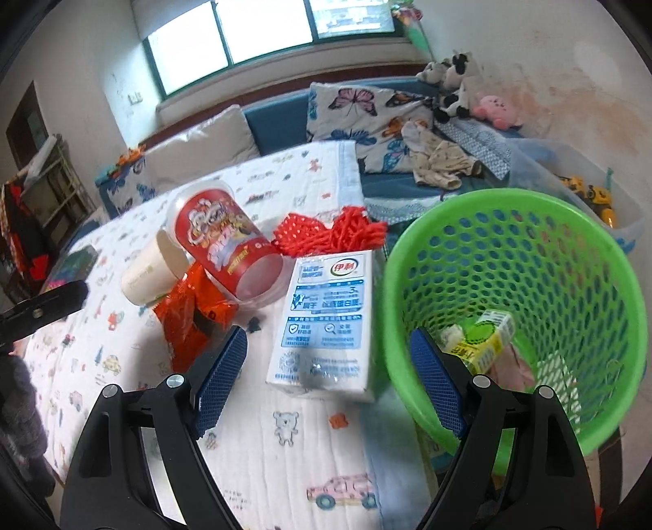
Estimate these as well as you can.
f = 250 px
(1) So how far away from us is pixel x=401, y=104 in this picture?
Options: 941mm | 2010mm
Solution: 941mm
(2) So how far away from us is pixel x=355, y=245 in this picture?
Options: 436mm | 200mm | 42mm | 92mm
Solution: 200mm
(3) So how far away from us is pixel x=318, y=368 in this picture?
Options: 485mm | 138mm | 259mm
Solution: 138mm
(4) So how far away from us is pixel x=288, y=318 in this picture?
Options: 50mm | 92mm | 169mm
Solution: 169mm
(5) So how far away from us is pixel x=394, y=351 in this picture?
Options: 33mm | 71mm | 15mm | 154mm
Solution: 154mm
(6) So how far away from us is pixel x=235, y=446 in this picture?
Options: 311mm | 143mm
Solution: 143mm
